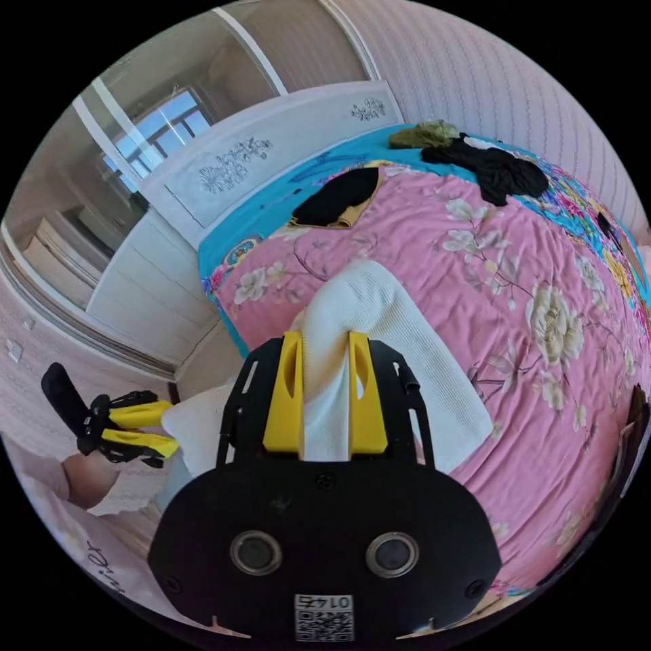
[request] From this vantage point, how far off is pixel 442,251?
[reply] Roughly 28.9cm.
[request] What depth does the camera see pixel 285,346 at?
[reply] Roughly 10.1cm.
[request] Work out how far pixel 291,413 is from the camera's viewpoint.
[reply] Roughly 6.9cm.
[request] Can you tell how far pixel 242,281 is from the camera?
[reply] Roughly 43.4cm.
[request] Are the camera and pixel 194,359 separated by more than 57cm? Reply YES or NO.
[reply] YES.
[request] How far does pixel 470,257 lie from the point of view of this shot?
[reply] Roughly 26.6cm.
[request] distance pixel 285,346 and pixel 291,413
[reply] Roughly 4.1cm.
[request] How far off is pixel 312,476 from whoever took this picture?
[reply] Roughly 4.5cm.
